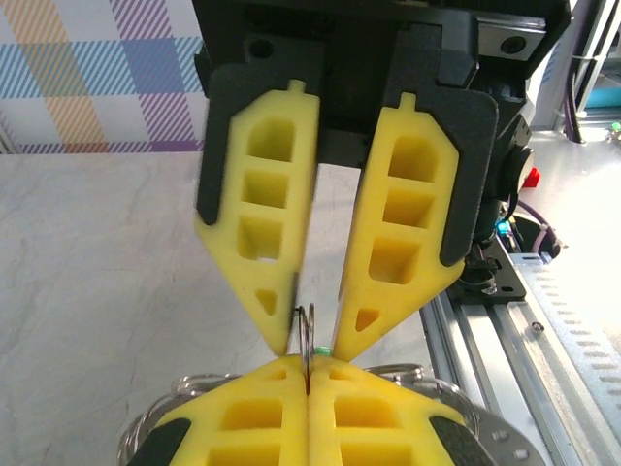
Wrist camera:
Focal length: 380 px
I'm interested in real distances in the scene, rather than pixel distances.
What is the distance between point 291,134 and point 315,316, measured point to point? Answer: 27.6 cm
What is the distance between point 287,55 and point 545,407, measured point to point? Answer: 30.4 cm
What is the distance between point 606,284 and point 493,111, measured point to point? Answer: 38.4 cm
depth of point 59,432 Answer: 27.3 cm
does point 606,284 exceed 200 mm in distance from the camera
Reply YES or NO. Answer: YES
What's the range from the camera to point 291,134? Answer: 9.3 cm
